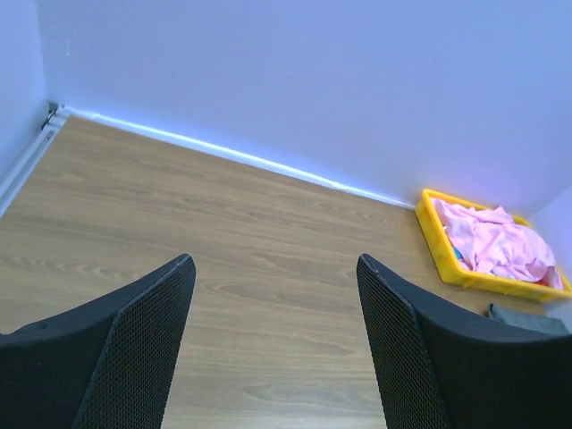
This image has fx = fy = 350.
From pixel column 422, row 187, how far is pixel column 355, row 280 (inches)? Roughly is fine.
roughly 14 in
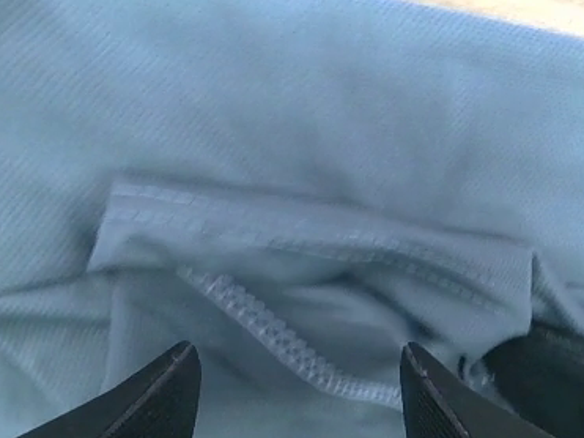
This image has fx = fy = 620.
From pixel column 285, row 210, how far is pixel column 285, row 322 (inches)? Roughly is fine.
roughly 1 in
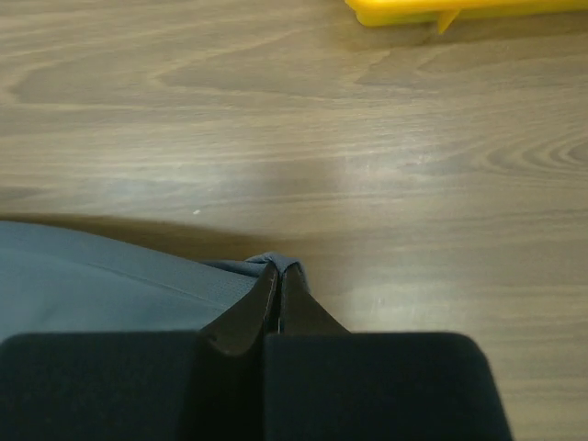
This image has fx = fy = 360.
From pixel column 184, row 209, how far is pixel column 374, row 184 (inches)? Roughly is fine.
roughly 5 in
